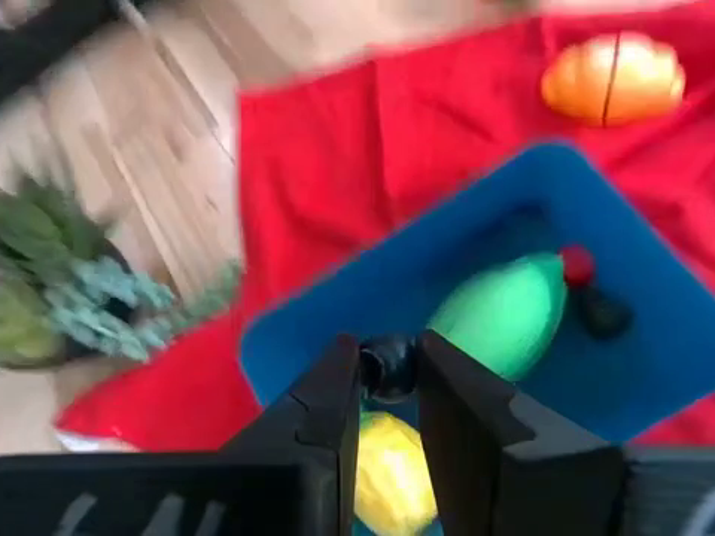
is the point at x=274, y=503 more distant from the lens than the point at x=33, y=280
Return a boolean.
false
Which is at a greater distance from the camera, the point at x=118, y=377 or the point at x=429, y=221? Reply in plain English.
The point at x=118, y=377, by depth.
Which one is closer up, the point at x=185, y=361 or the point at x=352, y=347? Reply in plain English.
The point at x=352, y=347.
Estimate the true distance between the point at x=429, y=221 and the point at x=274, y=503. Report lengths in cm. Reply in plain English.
20.9 cm or so.
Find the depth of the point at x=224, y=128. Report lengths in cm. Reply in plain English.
Maybe 36.6 cm.
